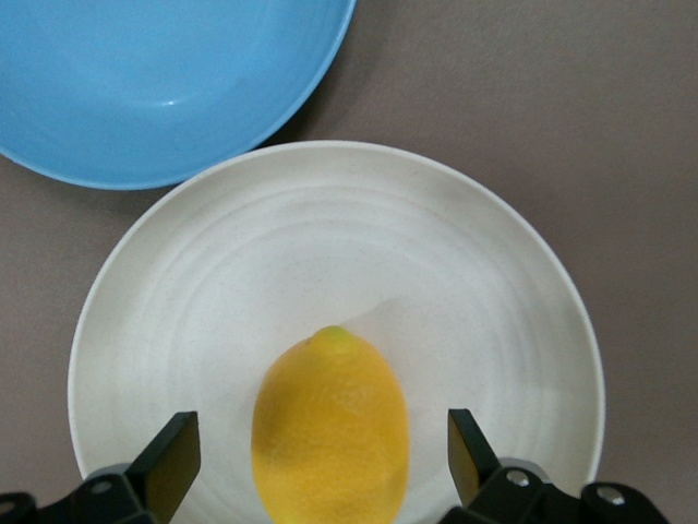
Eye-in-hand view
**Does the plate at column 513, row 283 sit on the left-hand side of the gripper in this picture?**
no

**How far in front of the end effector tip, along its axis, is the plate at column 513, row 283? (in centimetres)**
1.2

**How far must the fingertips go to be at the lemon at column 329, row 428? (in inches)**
0.4

